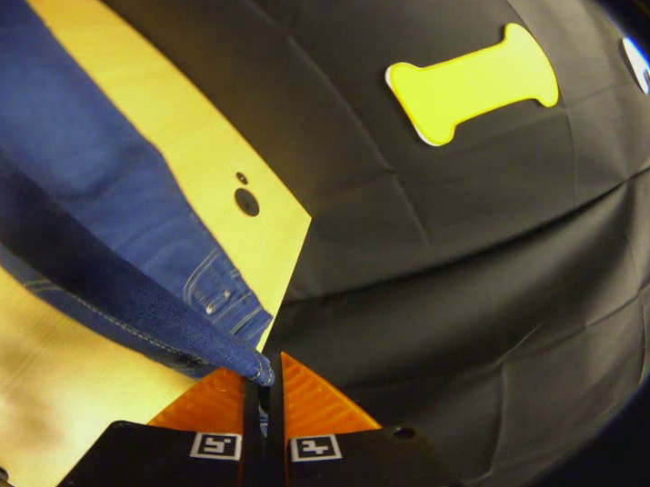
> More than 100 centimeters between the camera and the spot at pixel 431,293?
No
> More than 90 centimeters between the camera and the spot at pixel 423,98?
No
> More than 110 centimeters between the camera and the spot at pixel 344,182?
No
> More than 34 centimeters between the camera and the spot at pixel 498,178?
Yes
